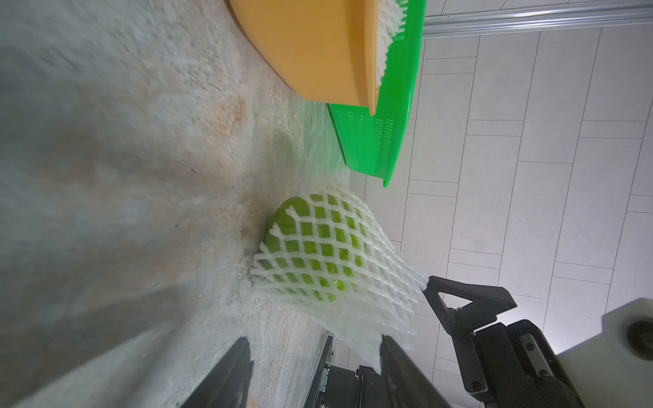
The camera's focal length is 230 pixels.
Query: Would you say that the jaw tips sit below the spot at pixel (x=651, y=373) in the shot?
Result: No.
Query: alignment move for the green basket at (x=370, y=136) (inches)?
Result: The move is 2.9 inches to the right and 1.4 inches up.
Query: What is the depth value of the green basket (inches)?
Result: Somewhere near 12.5 inches.
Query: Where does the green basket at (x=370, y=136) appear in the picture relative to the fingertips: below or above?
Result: In the picture, the green basket at (x=370, y=136) is above the fingertips.
